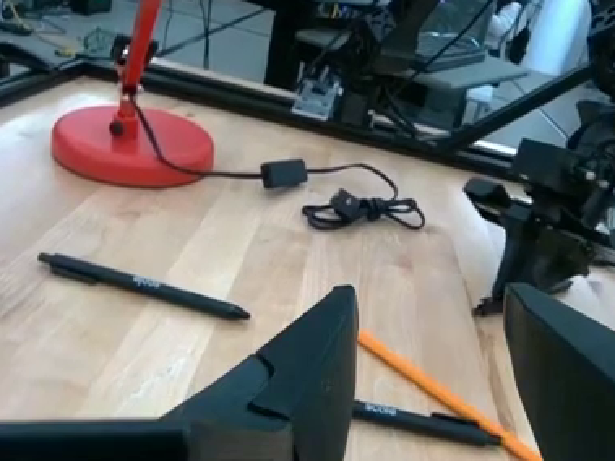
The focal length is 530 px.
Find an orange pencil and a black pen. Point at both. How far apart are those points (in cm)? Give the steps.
Orange pencil: pixel (396, 361), depth ≈ 35.4 cm
Black pen: pixel (72, 268), depth ≈ 35.1 cm
Difference in the image plane ≈ 22.7 cm
Depth difference = 35.4 − 35.1 = 0.3 cm
Distance = √(difference in the image plane² + depth difference²) = √(22.7² + 0.3²) = 22.7 cm
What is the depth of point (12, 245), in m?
0.361
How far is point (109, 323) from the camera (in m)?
0.322
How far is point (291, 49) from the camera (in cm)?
114.3
